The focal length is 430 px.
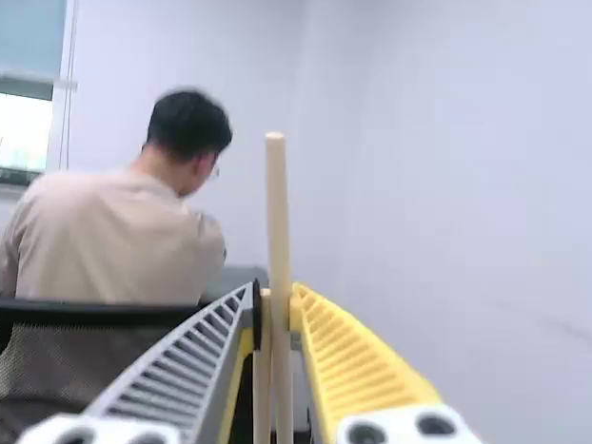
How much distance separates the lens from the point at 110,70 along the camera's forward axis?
6.515ft

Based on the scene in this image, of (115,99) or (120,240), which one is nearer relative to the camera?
(120,240)

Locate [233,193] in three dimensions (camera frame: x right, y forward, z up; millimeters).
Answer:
(-291, 2013, 134)

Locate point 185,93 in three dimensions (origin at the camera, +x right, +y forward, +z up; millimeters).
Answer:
(-235, 910, 272)

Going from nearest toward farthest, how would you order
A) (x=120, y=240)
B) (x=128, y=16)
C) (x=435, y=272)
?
(x=120, y=240) → (x=435, y=272) → (x=128, y=16)

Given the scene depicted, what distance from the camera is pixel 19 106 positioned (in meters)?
2.08

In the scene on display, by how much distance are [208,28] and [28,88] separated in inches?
36.26

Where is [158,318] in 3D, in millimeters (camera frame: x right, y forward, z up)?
(-217, 682, -151)

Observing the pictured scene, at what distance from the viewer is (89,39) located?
1.98 m

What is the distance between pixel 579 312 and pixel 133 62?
1.96 m

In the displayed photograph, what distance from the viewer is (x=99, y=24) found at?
1.97 metres

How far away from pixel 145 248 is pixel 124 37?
5.139 ft

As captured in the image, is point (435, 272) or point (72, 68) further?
point (72, 68)

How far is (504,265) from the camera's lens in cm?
87.7

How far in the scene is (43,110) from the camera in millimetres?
2068

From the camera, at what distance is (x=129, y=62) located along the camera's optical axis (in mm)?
1982

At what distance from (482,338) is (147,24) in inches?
74.51

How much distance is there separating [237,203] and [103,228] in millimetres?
1243

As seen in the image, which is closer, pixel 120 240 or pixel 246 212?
pixel 120 240

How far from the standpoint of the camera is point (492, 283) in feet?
2.96

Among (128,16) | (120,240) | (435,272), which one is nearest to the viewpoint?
(120,240)

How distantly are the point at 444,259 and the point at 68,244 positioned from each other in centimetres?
80.1

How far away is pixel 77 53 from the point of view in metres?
1.98
